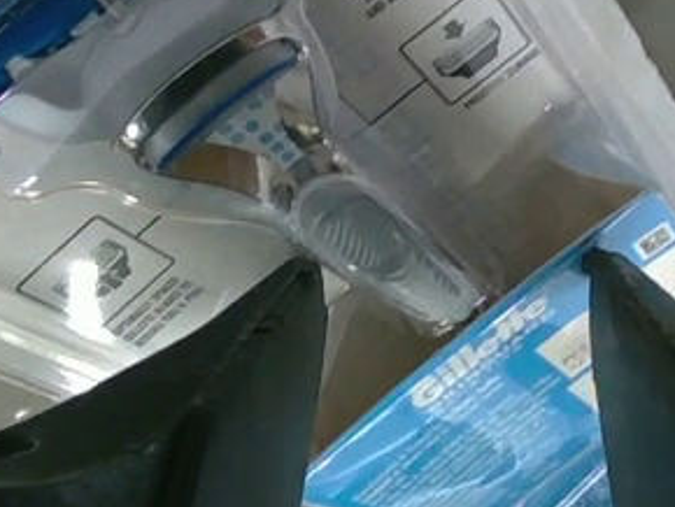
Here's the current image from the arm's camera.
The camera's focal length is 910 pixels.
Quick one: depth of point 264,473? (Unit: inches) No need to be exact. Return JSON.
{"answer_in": 4}
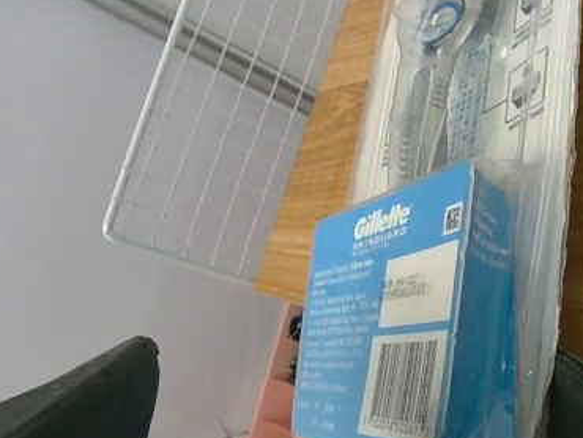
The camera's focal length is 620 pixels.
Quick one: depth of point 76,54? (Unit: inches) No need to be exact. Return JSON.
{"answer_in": 29}
